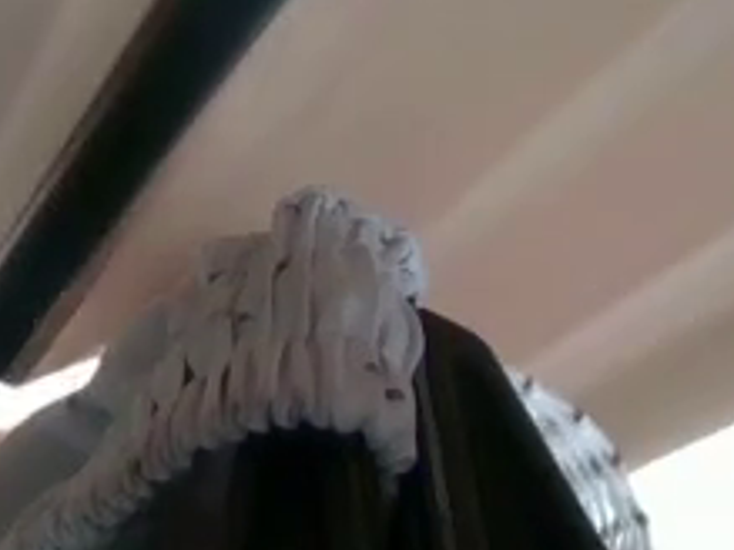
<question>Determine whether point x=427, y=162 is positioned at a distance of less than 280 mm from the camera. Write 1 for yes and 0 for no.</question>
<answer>0</answer>
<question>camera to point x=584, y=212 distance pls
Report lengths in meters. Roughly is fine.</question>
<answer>0.74 m.</answer>
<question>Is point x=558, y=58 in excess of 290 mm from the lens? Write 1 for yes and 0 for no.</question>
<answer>1</answer>
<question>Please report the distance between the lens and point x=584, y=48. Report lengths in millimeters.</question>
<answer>617 mm.</answer>
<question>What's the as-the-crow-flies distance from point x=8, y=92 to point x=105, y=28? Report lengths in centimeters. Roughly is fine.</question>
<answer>7 cm.</answer>
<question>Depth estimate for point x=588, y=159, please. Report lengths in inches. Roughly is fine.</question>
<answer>27 in.</answer>
